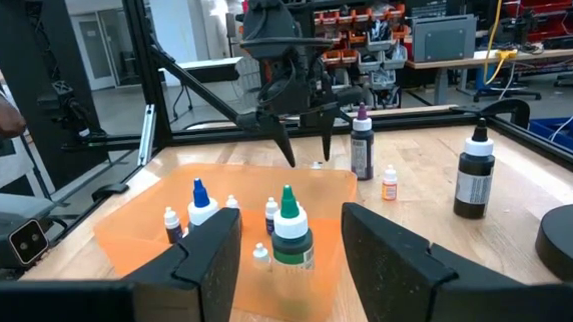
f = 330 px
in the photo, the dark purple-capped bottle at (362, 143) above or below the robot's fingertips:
above
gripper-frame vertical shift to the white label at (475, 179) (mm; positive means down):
97
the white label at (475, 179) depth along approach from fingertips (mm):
246
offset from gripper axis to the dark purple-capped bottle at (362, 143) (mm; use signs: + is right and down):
(144, 95)
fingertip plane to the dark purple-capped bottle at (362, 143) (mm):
374
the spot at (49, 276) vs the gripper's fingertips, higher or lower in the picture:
lower
